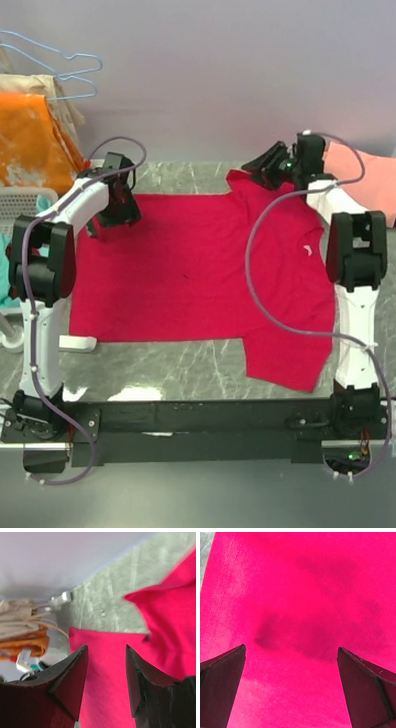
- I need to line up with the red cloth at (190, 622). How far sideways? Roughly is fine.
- right by 89 millimetres
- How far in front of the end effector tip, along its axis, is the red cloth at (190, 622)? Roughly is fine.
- 35 millimetres
